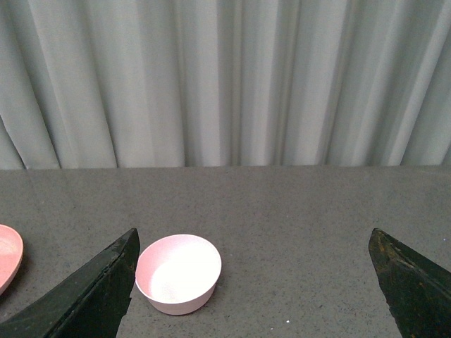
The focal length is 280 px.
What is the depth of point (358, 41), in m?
0.64
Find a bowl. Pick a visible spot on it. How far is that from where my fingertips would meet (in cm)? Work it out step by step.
Where the fingertips would meet: pixel (247, 235), depth ≈ 10.0 cm
Bowl: pixel (177, 272), depth ≈ 43.8 cm
Forward = object depth - fingertip depth = 43.8 - 10.0 = 33.8 cm
Right of the fingertips ≈ -8.3 cm
Down from the fingertips ≈ 13.5 cm
Distance = sqrt(forward^2 + right^2 + down^2) = sqrt(33.8^2 + (-8.3)^2 + 13.5^2) = 37.3 cm
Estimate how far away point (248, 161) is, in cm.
76.5
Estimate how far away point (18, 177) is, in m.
0.67
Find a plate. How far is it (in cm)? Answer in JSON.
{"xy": [8, 256], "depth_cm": 45.3}
